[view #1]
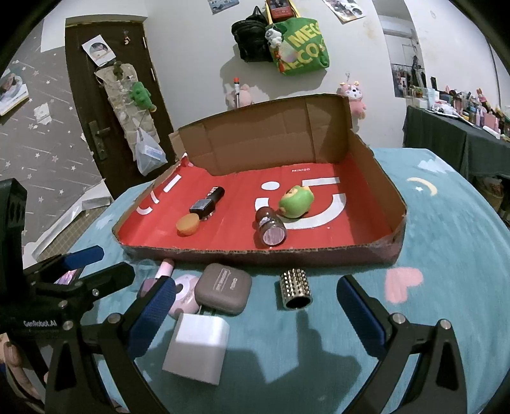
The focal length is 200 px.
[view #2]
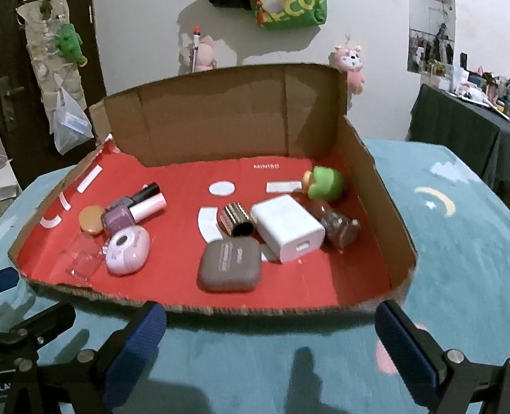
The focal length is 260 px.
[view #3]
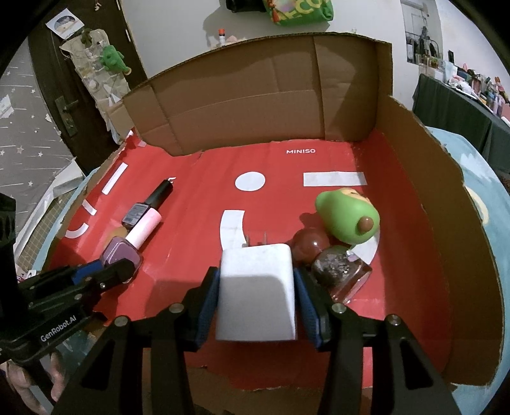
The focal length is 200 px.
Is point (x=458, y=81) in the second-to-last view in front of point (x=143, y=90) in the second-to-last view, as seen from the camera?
Nope.
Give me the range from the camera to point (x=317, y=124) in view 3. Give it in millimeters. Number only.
209
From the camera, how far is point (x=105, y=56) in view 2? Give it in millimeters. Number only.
1160
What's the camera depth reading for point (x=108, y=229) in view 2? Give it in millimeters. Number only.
235
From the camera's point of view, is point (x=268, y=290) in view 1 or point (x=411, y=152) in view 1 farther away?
point (x=411, y=152) in view 1
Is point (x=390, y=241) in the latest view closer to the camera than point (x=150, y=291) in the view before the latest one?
Yep.
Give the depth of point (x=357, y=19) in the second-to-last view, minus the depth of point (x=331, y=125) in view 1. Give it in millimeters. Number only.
615
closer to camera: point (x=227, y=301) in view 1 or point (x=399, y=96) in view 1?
point (x=227, y=301) in view 1
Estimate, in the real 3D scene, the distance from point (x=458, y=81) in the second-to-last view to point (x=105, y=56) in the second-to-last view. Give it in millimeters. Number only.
1972
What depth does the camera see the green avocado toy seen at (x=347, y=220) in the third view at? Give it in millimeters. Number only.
108
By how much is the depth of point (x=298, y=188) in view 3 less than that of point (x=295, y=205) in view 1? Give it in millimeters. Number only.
47
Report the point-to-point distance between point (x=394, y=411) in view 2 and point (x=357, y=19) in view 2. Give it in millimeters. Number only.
1411
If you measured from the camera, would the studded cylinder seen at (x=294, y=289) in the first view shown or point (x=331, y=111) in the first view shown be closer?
studded cylinder seen at (x=294, y=289) in the first view shown
